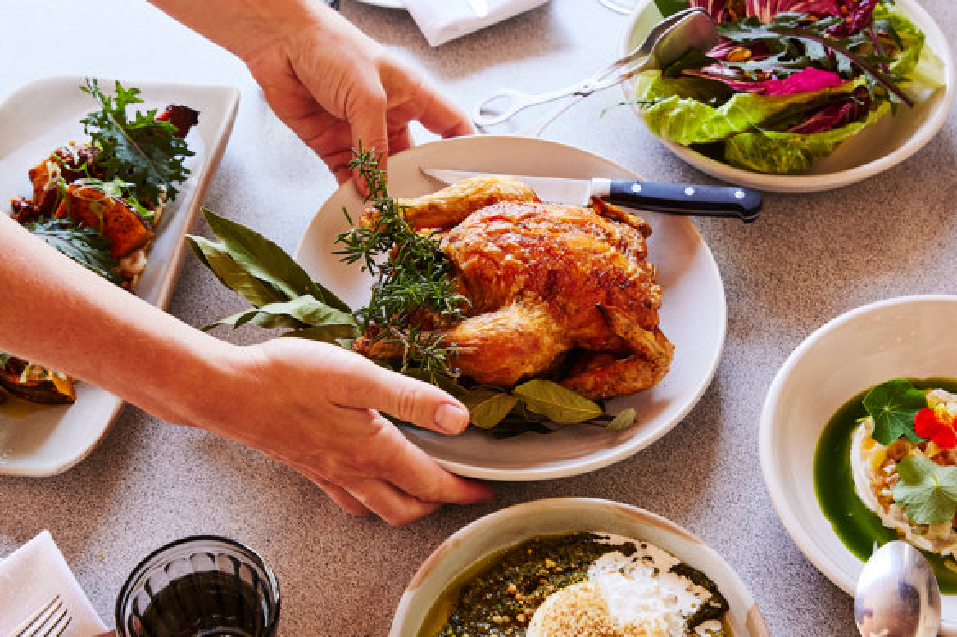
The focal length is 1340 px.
distance from camera to the drinking glass ... 77.0 cm
measured depth of the metal tongs located at (613, 74) ... 100.9 cm
the white ceramic plate located at (677, 310) depth from viewpoint ... 87.9 cm
the sprig of rosemary depth ... 83.1 cm
sensor-to-carving knife distance ... 89.4 cm
depth at point (764, 176) ... 93.2 cm
point (525, 380) observed depth ... 82.9 cm
